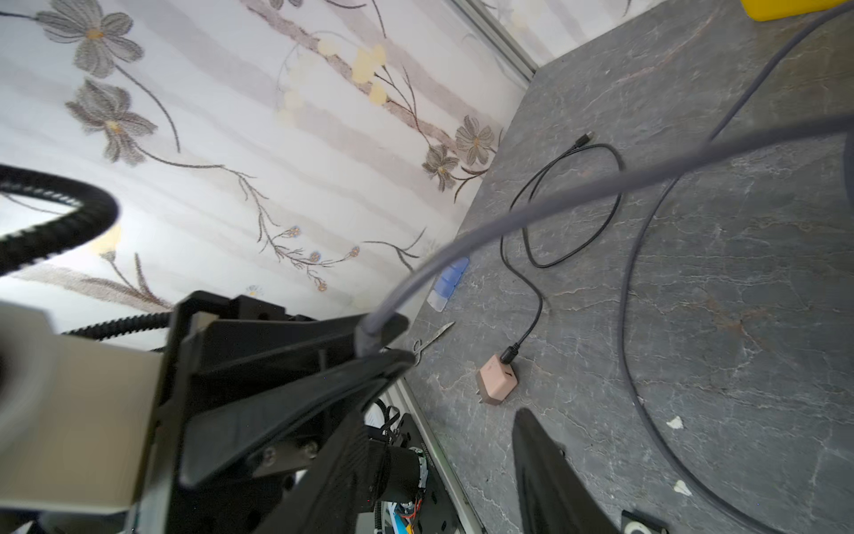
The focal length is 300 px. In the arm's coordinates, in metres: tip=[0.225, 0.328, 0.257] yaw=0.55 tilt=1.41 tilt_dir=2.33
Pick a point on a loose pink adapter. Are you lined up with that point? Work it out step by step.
Loose pink adapter: pixel (497, 381)
Spot straight below the gripper: (744, 529)
Gap right in the picture ≈ -0.156 m
Gap up in the picture ≈ 0.150 m
Picture right, in the arm's axes = (cos(yaw), sin(yaw)) = (cos(0.55), sin(0.55)) = (0.853, 0.523)
Picture up, in the arm's axes = (-sin(yaw), cos(yaw)) = (-0.523, 0.853)
Move = gap right × picture right + gap up × picture up = -0.156 × (0.853, 0.523) + 0.150 × (-0.523, 0.853) = (-0.212, 0.046) m
Target = tip + move = (0.225, 0.328) + (-0.212, 0.046) = (0.013, 0.374) m
Length of the move = √((-0.212)² + 0.046²) = 0.217 m
Lined up (within 0.02 m)? 0.217 ≥ 0.02, so no
